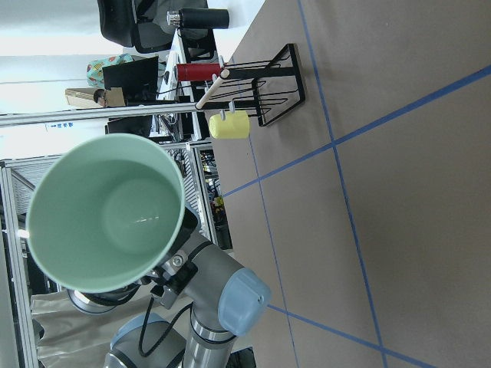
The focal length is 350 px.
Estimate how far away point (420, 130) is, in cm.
50.5
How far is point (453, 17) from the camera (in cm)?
43.3
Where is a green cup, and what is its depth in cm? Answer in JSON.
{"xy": [106, 212], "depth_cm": 23.8}
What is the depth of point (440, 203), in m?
0.493
